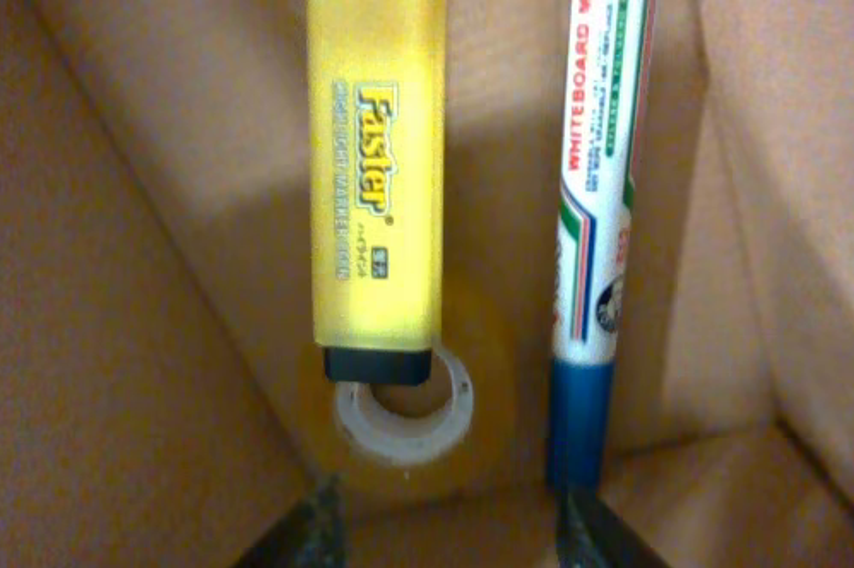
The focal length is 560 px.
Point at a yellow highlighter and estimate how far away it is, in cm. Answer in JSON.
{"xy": [377, 45], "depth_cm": 9.6}
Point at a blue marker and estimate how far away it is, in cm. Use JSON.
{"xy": [582, 435], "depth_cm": 13.6}
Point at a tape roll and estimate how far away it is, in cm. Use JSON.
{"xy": [408, 459], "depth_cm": 15.5}
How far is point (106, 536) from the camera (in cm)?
10.2
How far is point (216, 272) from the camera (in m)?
0.14
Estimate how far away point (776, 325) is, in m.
0.13
